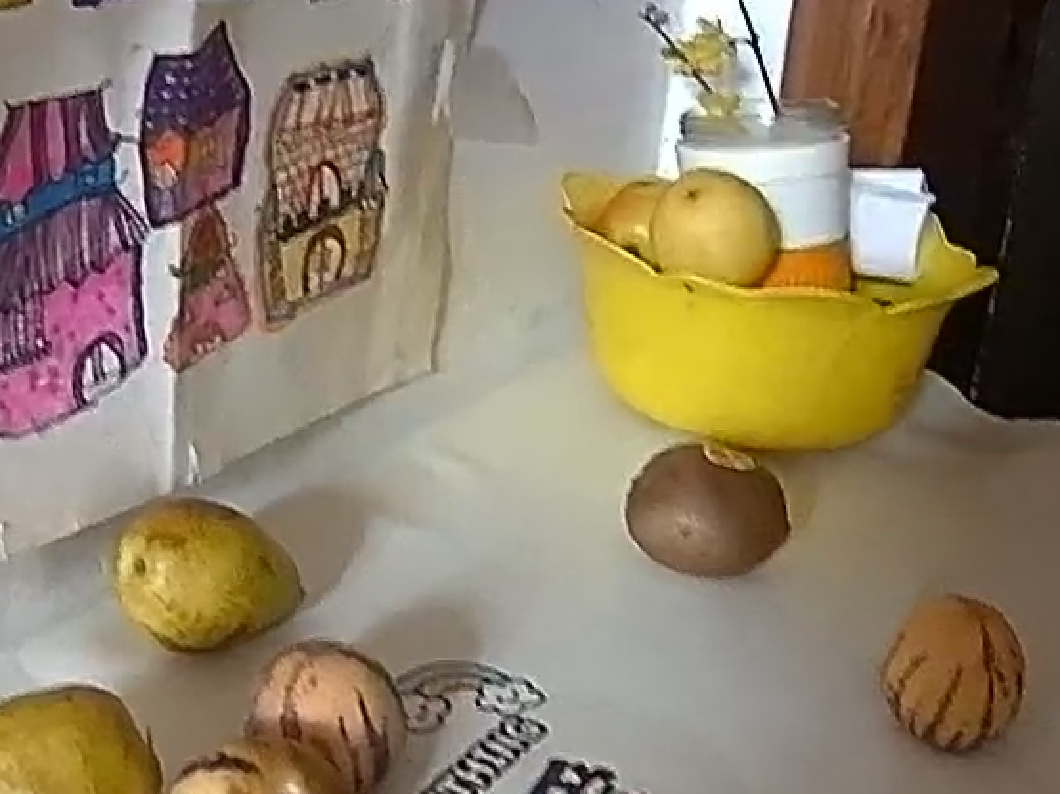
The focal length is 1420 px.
If a spotlight crossed the photo starting at the left edge, would it light the yellow bowl at (705, 356) after or before lighting the centre?

After.

Should a centred tool travel away from or towards the left side of the frame to grab the brown fruit at (705, 511)?

Away from.

